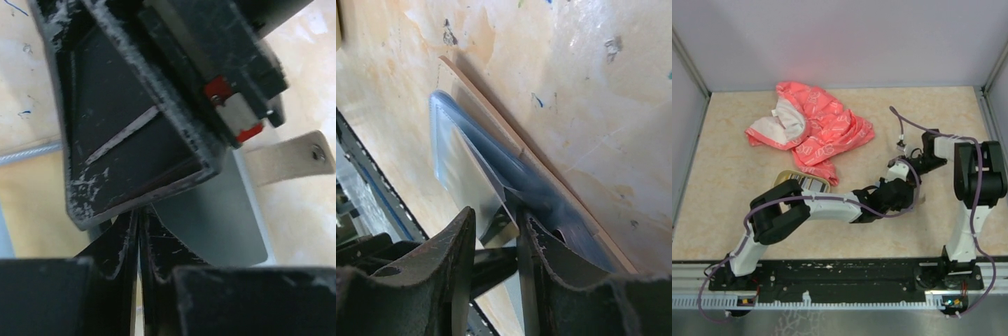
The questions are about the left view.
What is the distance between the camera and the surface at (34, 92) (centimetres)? 15.7 centimetres
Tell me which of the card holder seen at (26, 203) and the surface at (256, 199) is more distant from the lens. The surface at (256, 199)
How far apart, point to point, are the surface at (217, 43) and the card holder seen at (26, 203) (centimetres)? 12.8 centimetres
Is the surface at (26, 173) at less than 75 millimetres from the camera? No
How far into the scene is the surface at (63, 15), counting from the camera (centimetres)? 8.5 centimetres
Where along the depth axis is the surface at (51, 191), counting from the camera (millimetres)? 155 millimetres
